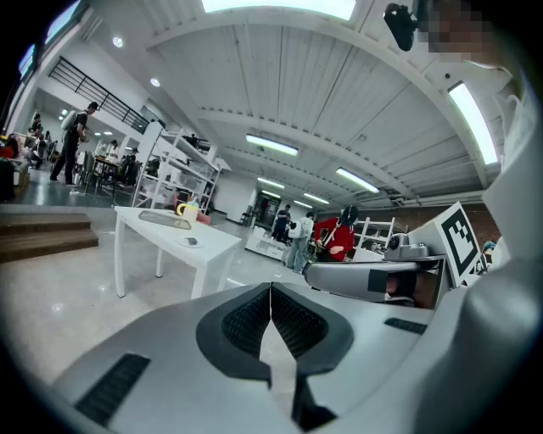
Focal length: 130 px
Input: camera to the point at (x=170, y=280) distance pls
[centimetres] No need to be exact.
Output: Its depth is about 111 cm.
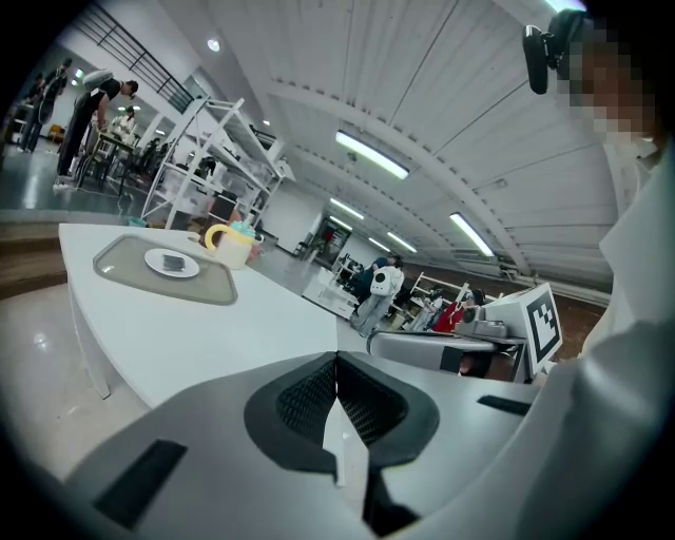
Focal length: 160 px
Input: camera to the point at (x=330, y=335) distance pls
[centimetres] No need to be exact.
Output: Its depth is about 50 cm.
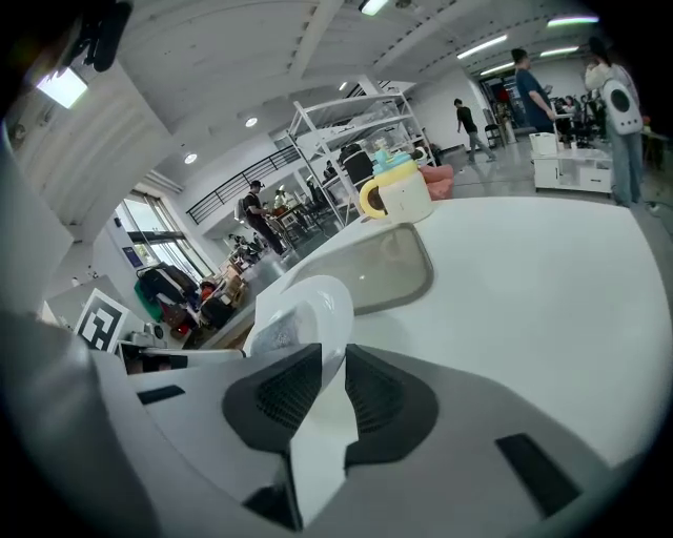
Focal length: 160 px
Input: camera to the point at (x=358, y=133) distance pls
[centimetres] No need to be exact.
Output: Its depth is about 173 cm.
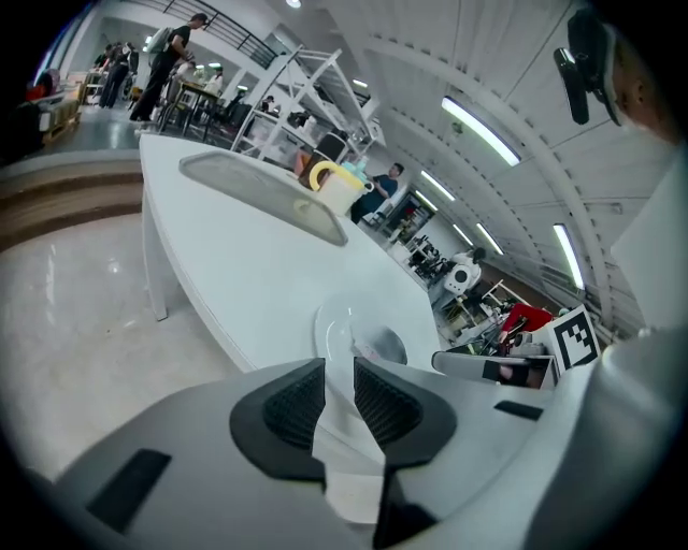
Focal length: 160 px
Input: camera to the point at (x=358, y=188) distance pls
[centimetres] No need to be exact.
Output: Its depth is about 49 cm.
